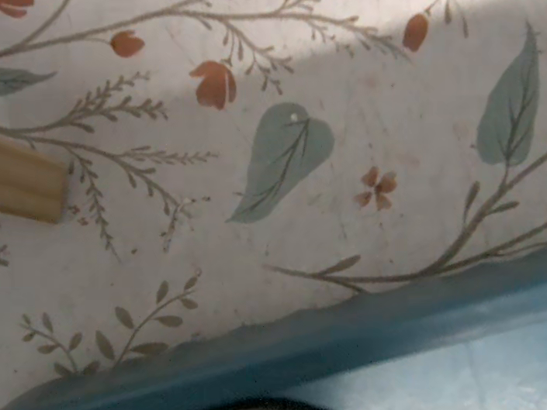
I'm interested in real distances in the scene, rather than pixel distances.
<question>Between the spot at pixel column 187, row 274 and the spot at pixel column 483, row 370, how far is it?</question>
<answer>8.5 cm</answer>
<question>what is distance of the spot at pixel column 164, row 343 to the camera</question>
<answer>14.2 cm</answer>
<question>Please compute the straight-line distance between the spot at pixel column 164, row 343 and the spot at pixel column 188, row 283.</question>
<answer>1.8 cm</answer>
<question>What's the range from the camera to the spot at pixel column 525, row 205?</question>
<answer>14.0 cm</answer>
